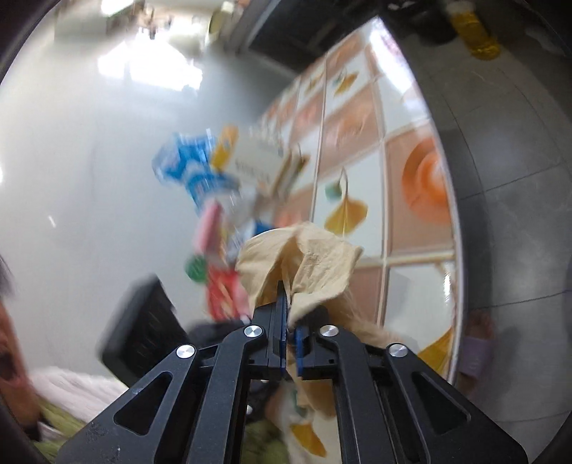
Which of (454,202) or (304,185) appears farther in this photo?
(304,185)

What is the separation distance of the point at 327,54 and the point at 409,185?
0.34 m

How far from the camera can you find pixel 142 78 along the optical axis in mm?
539

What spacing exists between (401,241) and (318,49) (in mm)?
1543

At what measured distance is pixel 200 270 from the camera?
444 mm

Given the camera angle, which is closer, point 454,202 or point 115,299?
point 454,202

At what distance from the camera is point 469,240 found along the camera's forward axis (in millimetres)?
417

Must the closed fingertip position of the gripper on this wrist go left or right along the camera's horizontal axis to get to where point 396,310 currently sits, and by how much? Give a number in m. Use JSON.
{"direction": "right", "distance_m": 0.056}

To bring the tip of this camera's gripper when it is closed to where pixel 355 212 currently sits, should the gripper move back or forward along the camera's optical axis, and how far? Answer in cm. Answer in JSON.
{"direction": "forward", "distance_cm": 2.8}

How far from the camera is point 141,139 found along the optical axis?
20.89 inches

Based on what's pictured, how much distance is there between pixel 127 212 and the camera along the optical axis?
487 mm

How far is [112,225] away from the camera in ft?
1.50

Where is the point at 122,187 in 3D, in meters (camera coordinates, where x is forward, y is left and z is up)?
(0.486, 0.494, 0.138)

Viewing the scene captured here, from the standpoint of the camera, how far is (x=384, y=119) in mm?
151

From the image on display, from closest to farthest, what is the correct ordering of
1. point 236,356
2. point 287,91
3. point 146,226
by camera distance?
point 236,356, point 287,91, point 146,226

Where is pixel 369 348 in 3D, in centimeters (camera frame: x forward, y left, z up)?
(7.2, -2.9, -4.3)

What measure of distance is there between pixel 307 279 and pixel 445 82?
2.974 ft

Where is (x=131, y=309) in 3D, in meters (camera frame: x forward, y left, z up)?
(0.124, 0.120, -0.055)

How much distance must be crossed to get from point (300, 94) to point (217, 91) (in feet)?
1.92

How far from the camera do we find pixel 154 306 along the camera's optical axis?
14.7 centimetres

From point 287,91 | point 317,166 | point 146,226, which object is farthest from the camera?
point 146,226

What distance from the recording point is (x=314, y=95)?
28.8 centimetres

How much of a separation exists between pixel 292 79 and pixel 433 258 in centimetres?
121.2

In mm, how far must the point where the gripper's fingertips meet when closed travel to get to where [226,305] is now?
159

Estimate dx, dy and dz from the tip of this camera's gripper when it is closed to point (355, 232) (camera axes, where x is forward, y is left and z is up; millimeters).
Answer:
(22, -43, 38)

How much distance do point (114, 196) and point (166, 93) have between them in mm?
440

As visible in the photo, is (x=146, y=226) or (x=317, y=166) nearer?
(x=317, y=166)
